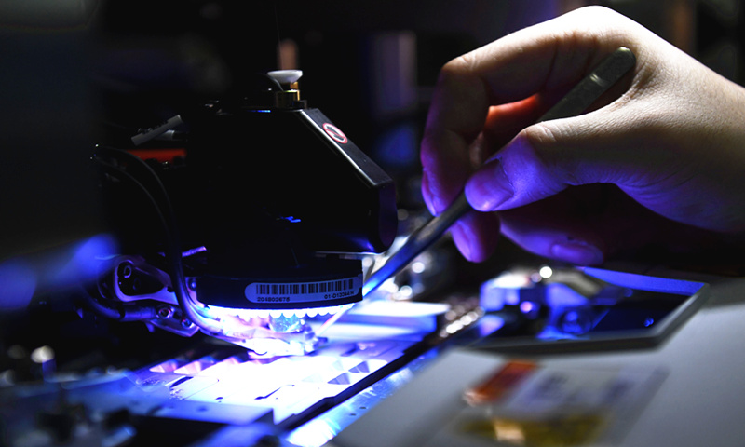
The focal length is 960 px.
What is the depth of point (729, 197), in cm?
44.2
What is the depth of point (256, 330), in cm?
37.1
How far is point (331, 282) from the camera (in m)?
0.352
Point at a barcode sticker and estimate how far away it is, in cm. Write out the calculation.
Location: (304, 291)
Edge pixels: (246, 294), (361, 286)
Span in the image = √((361 - 246)² + (294 - 286)²) = 115 px
True span ≈ 4.2 cm
Depth = focal length × true span / span in the image = 960 × 4.2 / 115 = 35.1 cm
